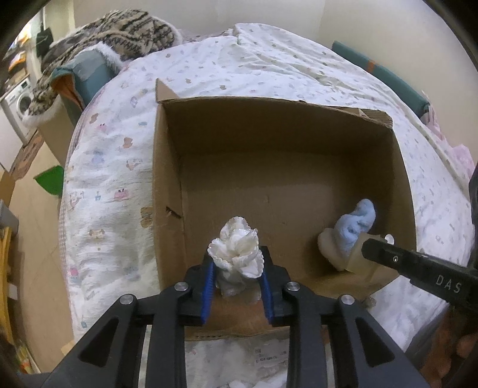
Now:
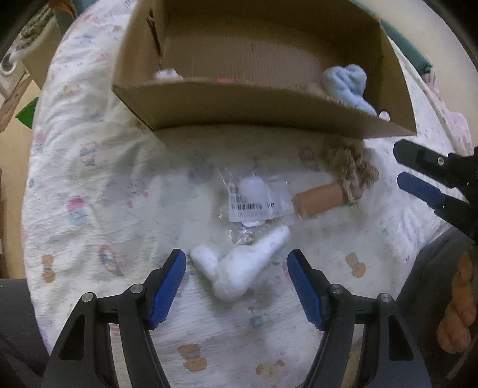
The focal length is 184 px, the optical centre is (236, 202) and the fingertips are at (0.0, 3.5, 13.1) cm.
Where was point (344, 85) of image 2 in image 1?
[353, 237]
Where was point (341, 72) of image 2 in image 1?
[352, 223]
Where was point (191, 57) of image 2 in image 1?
[211, 219]
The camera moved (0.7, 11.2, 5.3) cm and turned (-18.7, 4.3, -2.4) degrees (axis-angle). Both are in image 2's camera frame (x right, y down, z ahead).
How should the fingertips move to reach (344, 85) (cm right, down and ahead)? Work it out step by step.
In image 1: (353, 237)
Lens distortion: too large to triangulate
Depth by eye ≈ 14.3 cm
Right of the camera ≈ 11.6 cm
Down from the camera ≈ -12.7 cm
From the fingertips = (right, down, depth) - fingertips = (11.6, -12.7, 14.3) - (0.0, 3.5, 13.1) = (11.6, -16.2, 1.2) cm
If I closed now, would that point be between the fingertips? no
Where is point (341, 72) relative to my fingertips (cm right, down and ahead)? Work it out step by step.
In image 1: (352, 223)
Lens distortion: too large to triangulate
Depth by eye ≈ 13.9 cm
Right of the camera ≈ 11.6 cm
Down from the camera ≈ -14.3 cm
From the fingertips = (right, down, depth) - fingertips = (11.6, -14.3, 13.9) - (0.0, 3.5, 13.1) = (11.6, -17.8, 0.8) cm
If I closed now, would that point be between the fingertips? no
